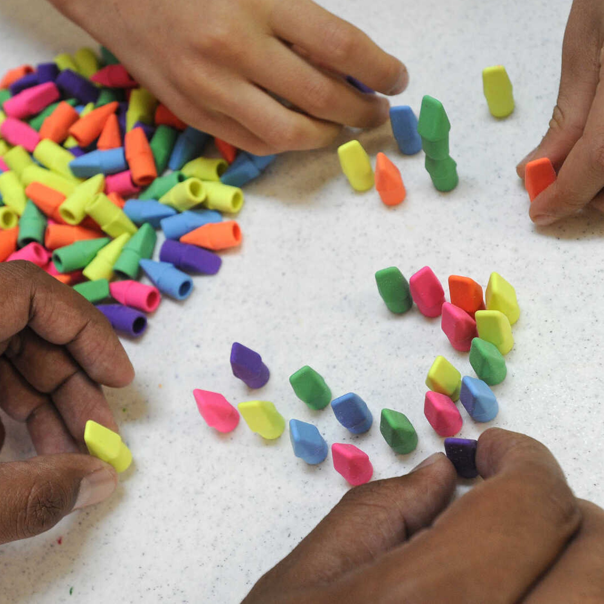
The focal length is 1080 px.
From where this photo was taken, how far away is the orange eraser at pixel (214, 235), in mm?
Answer:
429
How big is the orange eraser at pixel (214, 235) along its longest side, in mm?
Answer:
24
Edge to edge, how wide is the orange eraser at pixel (214, 235), in mm?
Answer:
11
I'm curious how wide the purple eraser at pixel (189, 258) is. (in mm)
Answer:
11
From the image, estimate how long the purple eraser at pixel (189, 258) really is. (in mm)
Answer:
25
